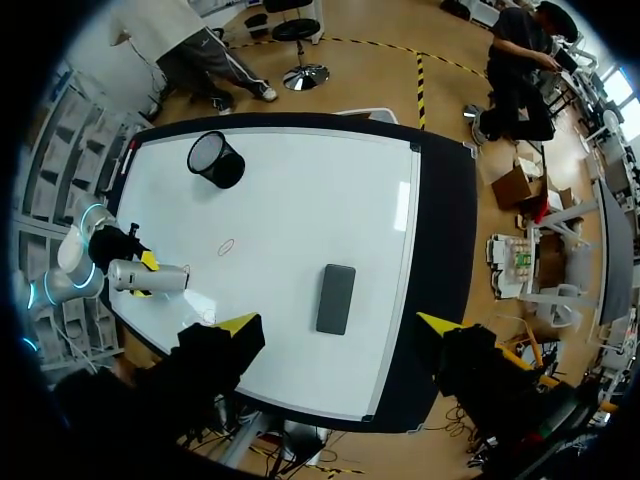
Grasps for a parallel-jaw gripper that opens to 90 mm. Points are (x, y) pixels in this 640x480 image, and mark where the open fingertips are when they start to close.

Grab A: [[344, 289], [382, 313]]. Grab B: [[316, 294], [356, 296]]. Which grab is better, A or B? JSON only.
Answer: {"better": "B", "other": "finger_hits_object"}

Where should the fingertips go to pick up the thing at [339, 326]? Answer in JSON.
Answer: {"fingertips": [[316, 294], [356, 301]]}

